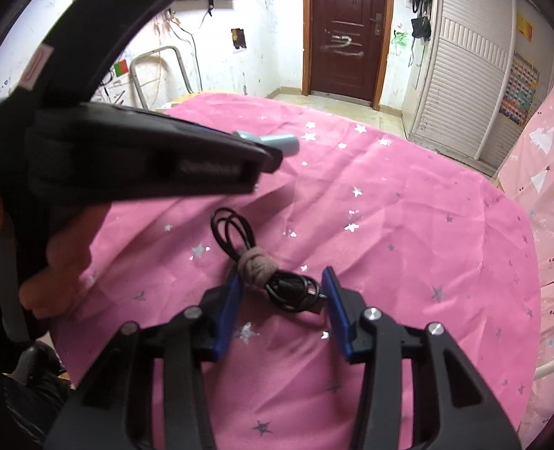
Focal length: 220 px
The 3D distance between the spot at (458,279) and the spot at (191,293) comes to 19 centimetres.
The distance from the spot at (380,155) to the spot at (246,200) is 15 centimetres.
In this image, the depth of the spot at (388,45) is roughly 142 centimetres.
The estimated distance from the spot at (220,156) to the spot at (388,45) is 247 centimetres.
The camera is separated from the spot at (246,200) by 18 centimetres.
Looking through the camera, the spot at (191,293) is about 13 centimetres away.
